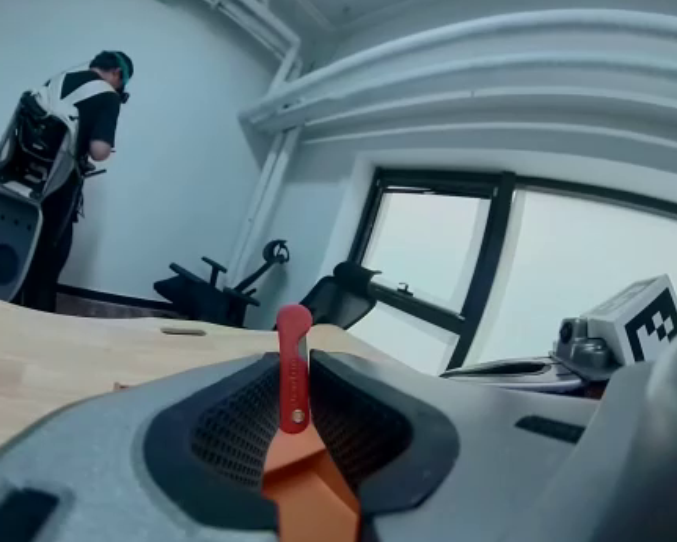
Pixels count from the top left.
Q1. Pixel column 106, row 325 — depth?
A1. 1 foot

Q2. Estimate depth: pixel column 178, row 63.
A2. 4 feet

Q3. Depth reading at pixel column 393, row 344?
A3. 5 feet

